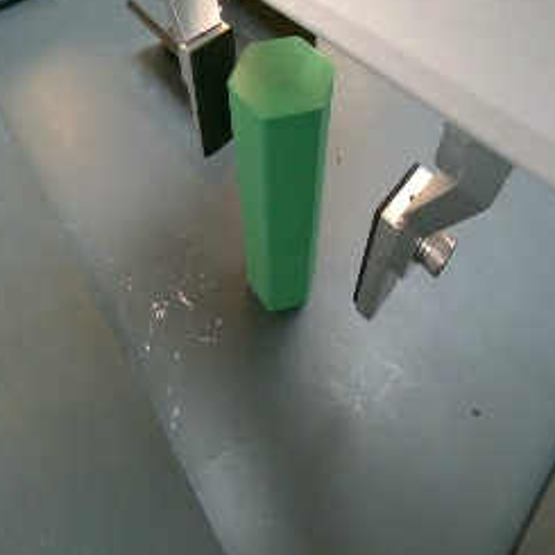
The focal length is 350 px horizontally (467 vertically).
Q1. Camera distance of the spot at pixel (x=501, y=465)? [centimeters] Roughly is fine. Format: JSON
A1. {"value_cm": 17}

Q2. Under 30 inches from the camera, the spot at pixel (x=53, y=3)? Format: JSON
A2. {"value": true}

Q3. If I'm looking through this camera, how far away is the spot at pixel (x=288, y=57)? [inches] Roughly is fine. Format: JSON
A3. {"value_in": 5}

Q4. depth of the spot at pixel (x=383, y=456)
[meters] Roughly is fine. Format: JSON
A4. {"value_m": 0.17}

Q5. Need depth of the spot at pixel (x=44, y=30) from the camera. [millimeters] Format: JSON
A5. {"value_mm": 339}

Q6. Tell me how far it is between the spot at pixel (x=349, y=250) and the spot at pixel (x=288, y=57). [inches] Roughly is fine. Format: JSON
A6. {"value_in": 4}

